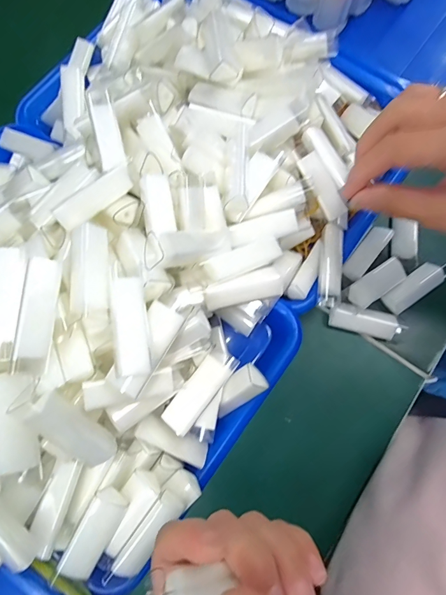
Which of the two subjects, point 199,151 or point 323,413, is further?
point 323,413

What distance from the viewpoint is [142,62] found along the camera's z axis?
33.6 cm

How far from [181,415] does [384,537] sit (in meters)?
0.147

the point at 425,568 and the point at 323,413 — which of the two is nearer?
the point at 425,568

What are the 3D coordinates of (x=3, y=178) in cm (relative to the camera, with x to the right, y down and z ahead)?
(-18.1, -9.8, 29.3)

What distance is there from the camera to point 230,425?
26.7 centimetres

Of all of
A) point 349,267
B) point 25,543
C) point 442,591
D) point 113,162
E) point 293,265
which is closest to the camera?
point 442,591

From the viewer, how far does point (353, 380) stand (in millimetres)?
329

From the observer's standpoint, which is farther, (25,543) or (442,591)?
(25,543)

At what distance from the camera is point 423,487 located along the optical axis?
0.725ft

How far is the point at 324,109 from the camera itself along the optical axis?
0.306 m

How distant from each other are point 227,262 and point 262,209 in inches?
2.03

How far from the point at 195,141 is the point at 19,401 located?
0.686 ft

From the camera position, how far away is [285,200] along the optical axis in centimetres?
27.1

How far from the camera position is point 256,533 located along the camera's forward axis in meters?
0.171

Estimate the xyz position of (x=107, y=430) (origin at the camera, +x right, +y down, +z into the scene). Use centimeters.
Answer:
(-7.3, 8.5, 22.6)

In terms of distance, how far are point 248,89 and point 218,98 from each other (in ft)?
0.082

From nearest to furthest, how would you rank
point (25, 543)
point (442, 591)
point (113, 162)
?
point (442, 591)
point (25, 543)
point (113, 162)

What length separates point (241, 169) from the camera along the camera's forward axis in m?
0.270

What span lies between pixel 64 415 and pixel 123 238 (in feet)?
0.377

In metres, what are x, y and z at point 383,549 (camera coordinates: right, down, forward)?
(0.098, 0.154, 0.217)

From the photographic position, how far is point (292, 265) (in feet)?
0.960

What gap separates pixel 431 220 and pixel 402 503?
0.589 feet
